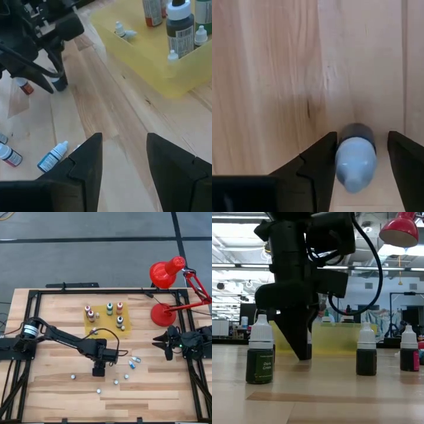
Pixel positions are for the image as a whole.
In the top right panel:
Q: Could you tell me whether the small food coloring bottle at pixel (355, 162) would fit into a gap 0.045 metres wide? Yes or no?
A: Yes.
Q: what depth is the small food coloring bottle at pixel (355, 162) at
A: 83 millimetres.
